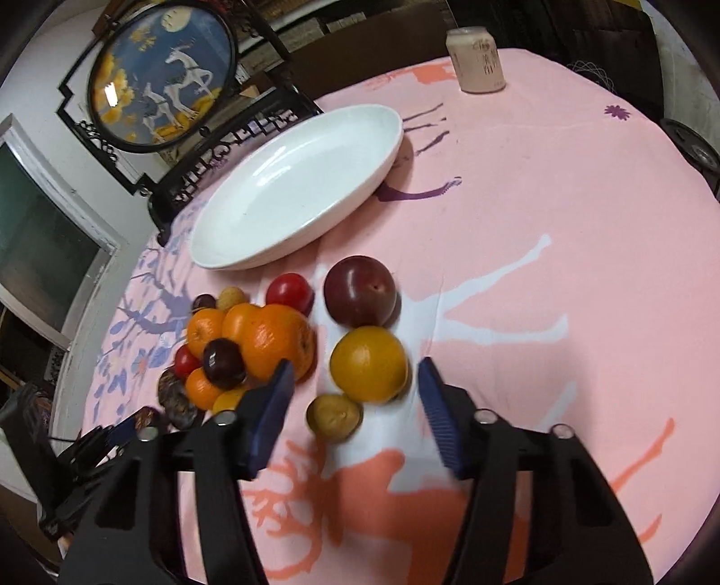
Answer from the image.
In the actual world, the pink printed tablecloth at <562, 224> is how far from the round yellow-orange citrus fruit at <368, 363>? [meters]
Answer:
0.141 m or so.
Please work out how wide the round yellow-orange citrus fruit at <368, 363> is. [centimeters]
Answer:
3.7 cm wide.
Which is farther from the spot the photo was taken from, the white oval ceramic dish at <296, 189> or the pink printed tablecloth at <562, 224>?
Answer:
the white oval ceramic dish
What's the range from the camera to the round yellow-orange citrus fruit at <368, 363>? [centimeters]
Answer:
Approximately 11.4 cm.
